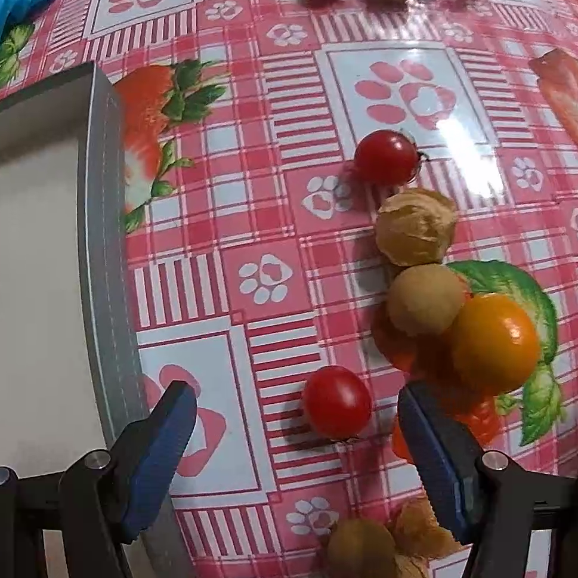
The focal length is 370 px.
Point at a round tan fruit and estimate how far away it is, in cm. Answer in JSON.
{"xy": [425, 299], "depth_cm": 11.6}
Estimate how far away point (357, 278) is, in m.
0.137
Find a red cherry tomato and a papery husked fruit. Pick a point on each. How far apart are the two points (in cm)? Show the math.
Red cherry tomato: pixel (337, 401), depth ≈ 11.3 cm
Papery husked fruit: pixel (415, 228), depth ≈ 11.5 cm
Gap across the image ≈ 6.1 cm
Depth gap = 11.5 − 11.3 = 0.2 cm
Straight-line distance = √(gap across the image² + depth gap²) = √(6.1² + 0.2²) = 6.1 cm
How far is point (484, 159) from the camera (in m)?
0.145
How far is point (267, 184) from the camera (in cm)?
14.2
